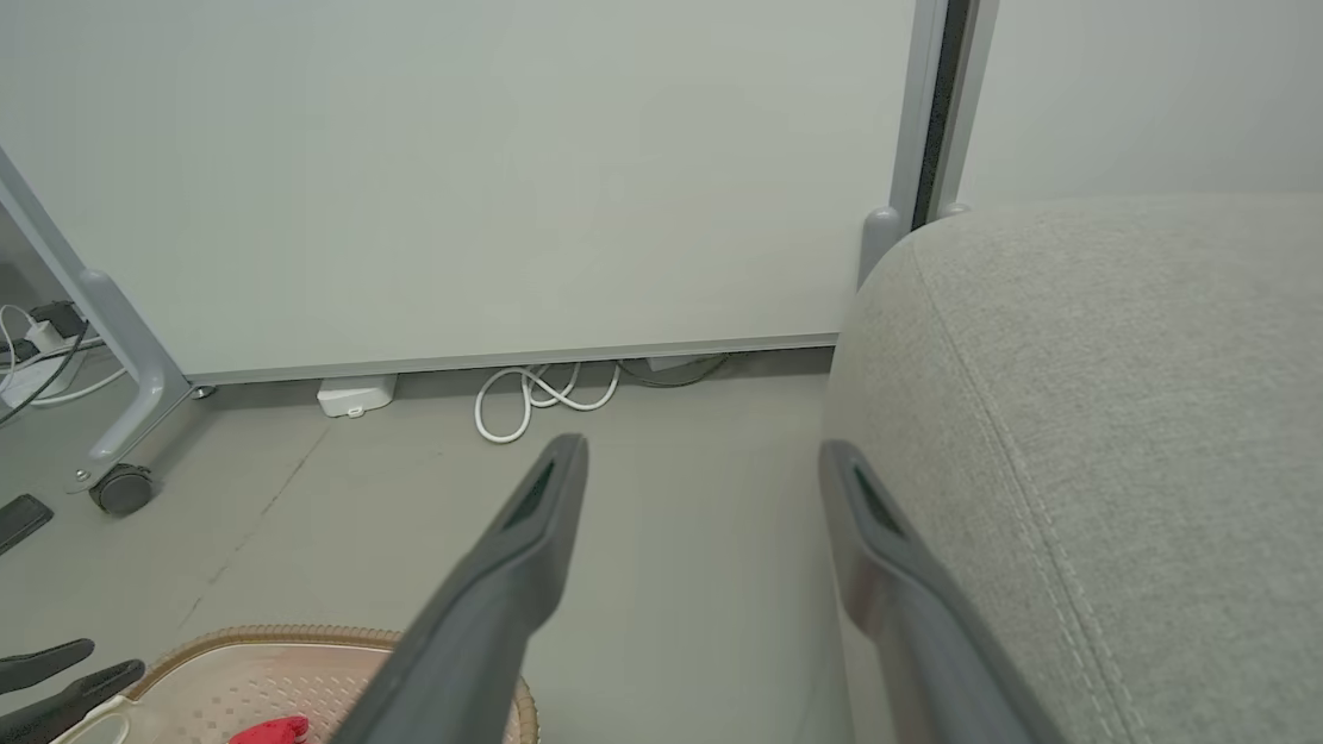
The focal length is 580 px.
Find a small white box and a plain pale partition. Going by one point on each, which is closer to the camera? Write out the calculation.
Small white box: pixel (356, 394), depth ~ 78.7 cm
Plain pale partition: pixel (486, 180), depth ~ 60.1 cm
Depths: 60.1 < 78.7
Closer to the camera: plain pale partition
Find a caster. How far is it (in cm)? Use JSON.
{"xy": [125, 488], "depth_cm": 67.0}
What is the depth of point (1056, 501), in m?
0.196
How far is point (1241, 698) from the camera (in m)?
0.137
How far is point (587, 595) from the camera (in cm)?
56.1
